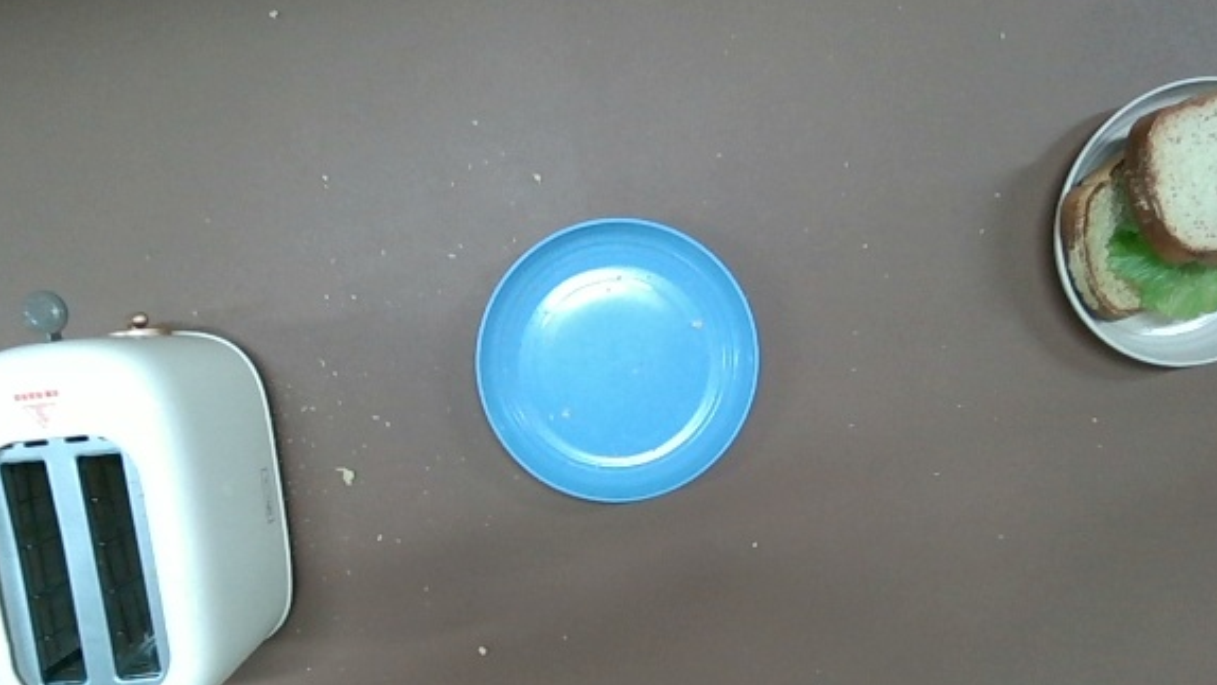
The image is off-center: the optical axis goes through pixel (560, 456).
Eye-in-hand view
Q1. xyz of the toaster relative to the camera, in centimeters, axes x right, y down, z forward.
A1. (-25.4, 0.7, 46.3)

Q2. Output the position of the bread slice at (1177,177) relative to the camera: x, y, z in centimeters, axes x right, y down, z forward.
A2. (39.1, -17.7, 51.6)

